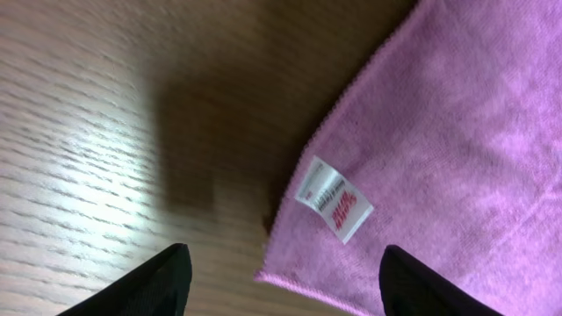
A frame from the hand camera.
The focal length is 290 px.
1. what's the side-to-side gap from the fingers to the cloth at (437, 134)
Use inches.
3.0in right, approximately.
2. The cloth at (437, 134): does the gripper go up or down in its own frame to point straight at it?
The gripper should go up.
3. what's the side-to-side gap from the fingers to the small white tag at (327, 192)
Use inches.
0.8in right, approximately.
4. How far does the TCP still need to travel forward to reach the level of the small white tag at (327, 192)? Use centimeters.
3.8cm ahead.
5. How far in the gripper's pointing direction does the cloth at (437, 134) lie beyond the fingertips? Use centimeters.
I'd say 5.9cm.
